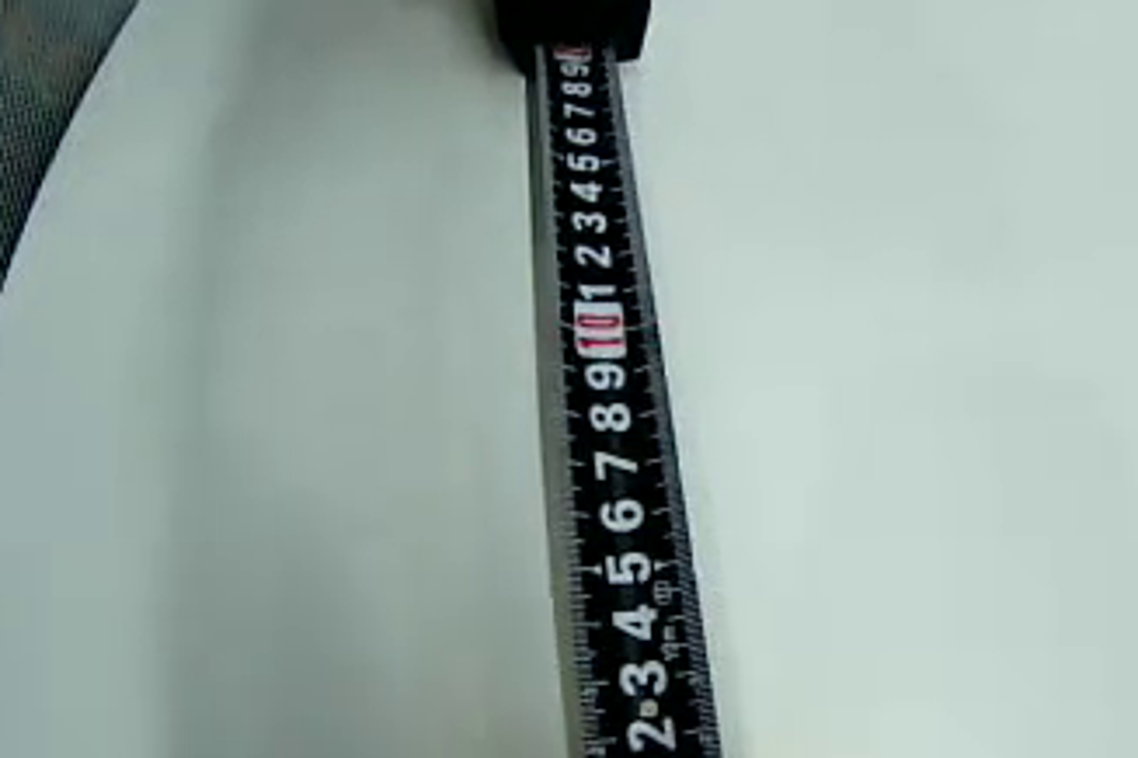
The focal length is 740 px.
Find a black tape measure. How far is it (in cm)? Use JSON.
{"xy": [631, 606], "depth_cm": 12.7}
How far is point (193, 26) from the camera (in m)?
0.22
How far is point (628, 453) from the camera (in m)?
0.14
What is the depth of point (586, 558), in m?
0.13
